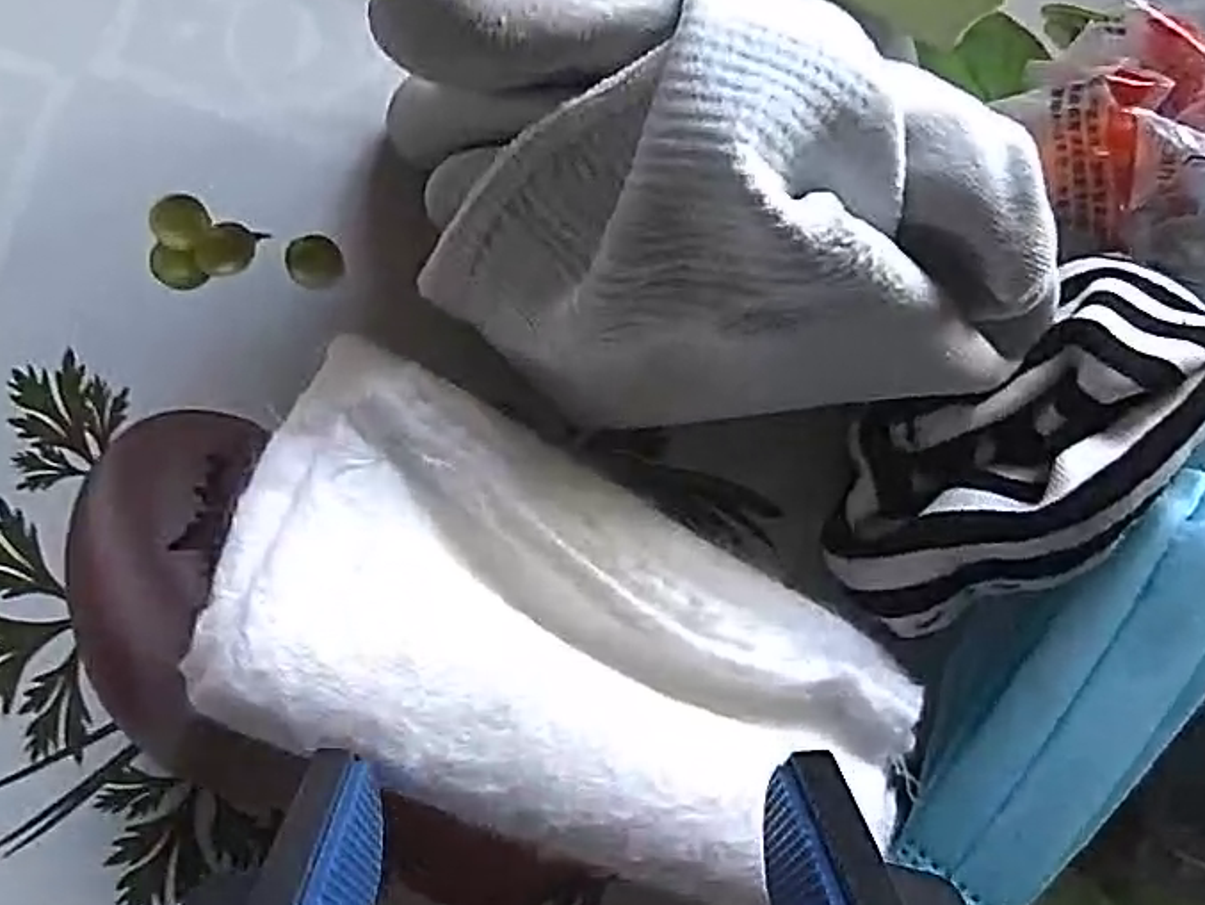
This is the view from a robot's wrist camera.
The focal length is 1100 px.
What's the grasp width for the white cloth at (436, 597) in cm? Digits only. 4.5
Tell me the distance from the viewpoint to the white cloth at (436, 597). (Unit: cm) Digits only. 12.8
